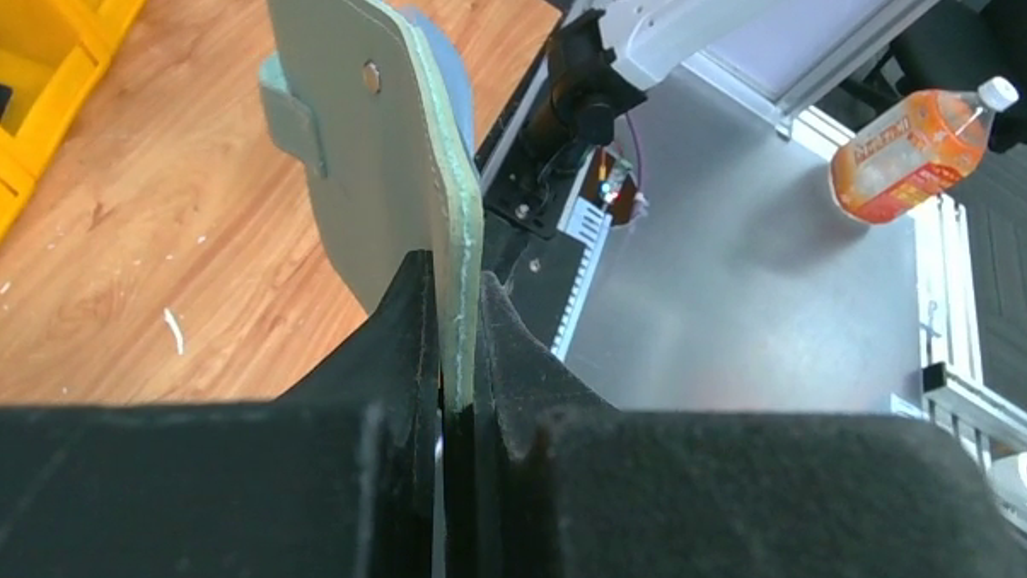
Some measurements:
the orange bottle span across (inches)	4.0
